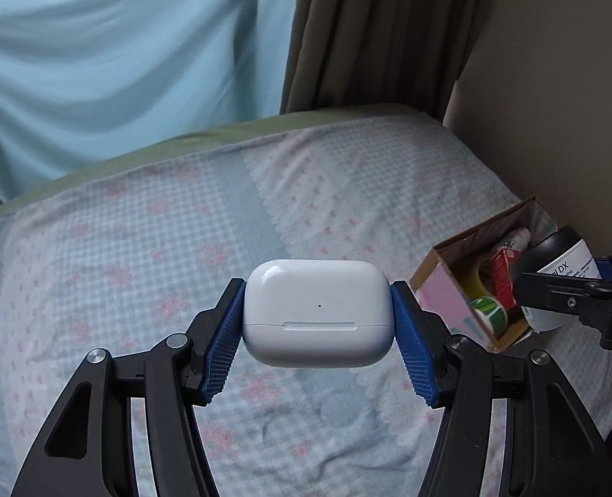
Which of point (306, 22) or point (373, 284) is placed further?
point (306, 22)

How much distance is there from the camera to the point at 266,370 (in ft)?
1.175

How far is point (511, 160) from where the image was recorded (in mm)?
711

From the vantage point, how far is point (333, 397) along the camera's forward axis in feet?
1.120

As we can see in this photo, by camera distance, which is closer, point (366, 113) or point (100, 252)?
point (100, 252)

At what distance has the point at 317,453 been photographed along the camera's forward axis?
0.295 m

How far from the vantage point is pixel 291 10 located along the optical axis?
643mm

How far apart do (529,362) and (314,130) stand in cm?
65.1

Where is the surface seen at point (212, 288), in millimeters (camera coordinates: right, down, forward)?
(-138, 61, 415)

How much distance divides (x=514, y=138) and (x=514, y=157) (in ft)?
0.198

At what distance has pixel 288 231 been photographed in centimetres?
48.7

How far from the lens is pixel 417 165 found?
2.005 feet

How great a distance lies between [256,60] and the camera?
749 mm

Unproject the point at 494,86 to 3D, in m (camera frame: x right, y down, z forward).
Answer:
(0.579, -0.482, 0.652)

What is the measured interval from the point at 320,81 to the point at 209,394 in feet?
2.680

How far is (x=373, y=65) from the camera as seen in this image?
718 mm

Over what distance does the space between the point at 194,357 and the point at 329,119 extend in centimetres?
70.8

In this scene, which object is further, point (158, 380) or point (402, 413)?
point (402, 413)

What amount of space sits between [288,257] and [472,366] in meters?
0.400

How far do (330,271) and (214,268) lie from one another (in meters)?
0.357

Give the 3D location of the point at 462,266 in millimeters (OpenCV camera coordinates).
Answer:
(268, 37, 453)

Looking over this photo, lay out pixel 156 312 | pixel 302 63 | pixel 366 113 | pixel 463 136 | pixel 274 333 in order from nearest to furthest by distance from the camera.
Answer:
pixel 274 333 → pixel 156 312 → pixel 302 63 → pixel 366 113 → pixel 463 136

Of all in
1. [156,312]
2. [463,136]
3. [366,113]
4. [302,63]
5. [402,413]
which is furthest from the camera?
[463,136]
